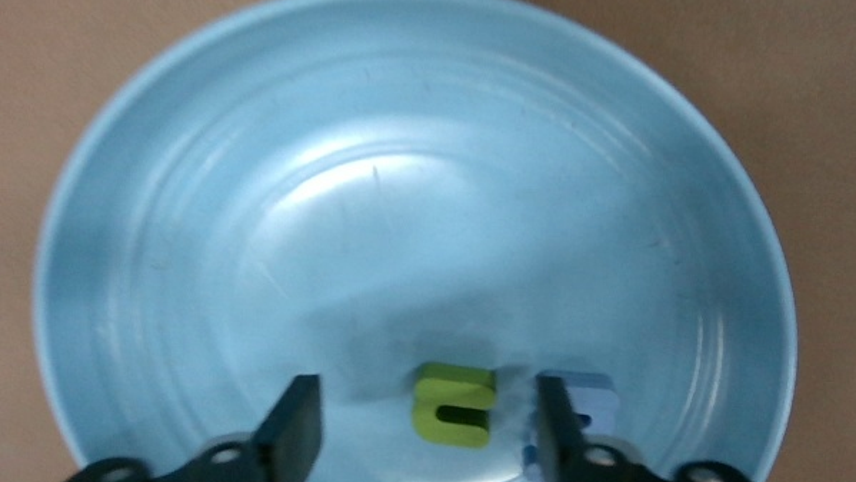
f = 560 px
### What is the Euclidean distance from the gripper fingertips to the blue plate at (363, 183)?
From the fingertips, the distance to the blue plate comes to 73 mm.

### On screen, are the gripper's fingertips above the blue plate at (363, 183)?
No.

